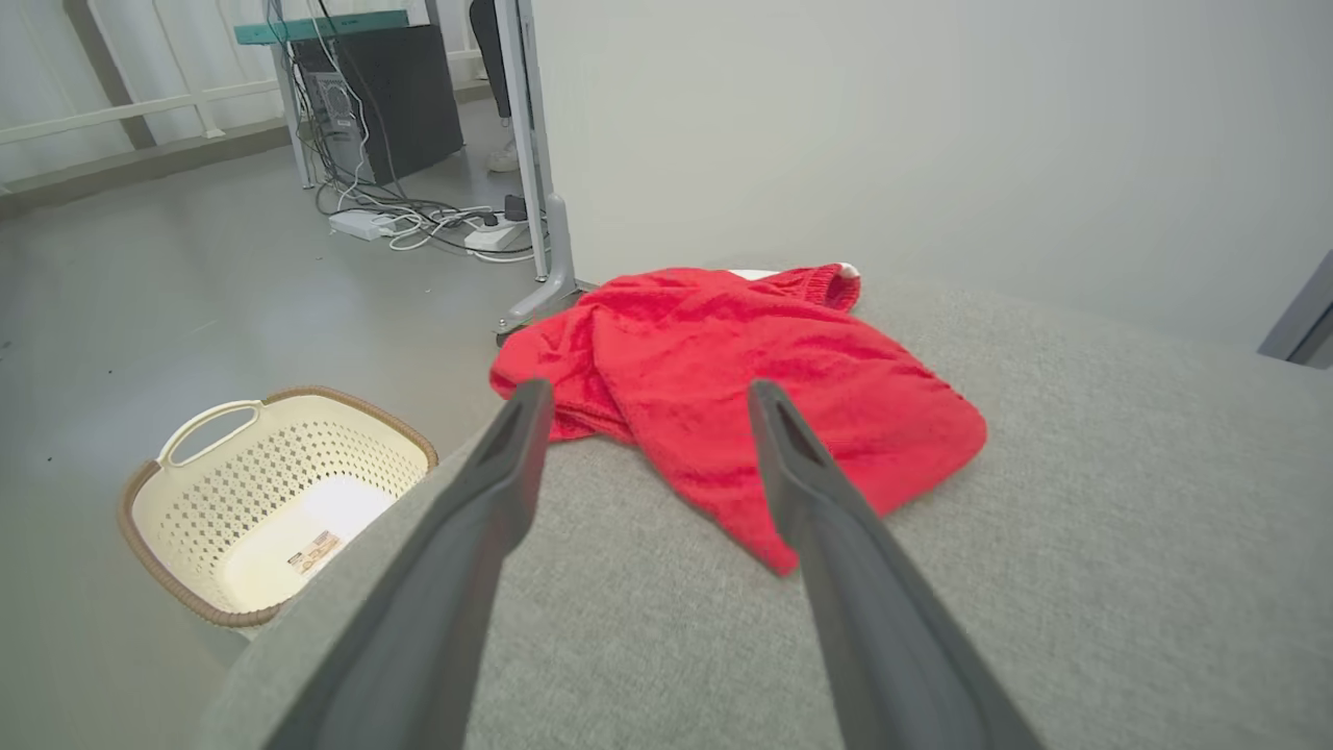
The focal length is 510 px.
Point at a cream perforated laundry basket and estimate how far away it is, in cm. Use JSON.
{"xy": [275, 499], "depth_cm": 66.2}
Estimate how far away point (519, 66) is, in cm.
84.6
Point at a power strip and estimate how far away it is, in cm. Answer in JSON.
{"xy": [365, 224], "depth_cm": 157.2}
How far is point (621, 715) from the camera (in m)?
0.164
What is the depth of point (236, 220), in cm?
174.5
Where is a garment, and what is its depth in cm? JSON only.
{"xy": [695, 375], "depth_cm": 25.7}
